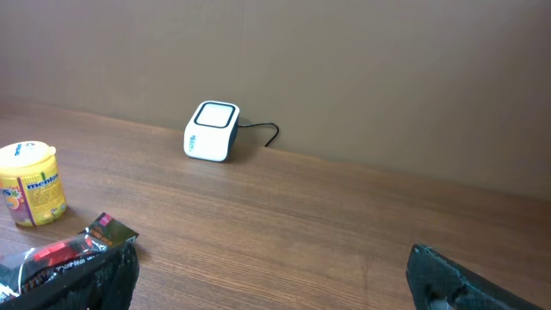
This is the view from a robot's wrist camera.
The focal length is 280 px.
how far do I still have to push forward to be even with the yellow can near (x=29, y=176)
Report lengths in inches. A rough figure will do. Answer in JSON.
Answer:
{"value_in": 8}
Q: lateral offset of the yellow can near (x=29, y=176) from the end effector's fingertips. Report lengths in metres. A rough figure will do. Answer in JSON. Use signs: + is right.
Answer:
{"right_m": -0.28}
